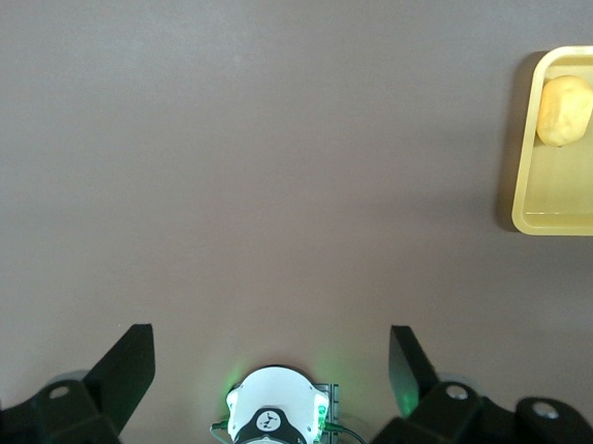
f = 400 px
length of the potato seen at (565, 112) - 9 cm
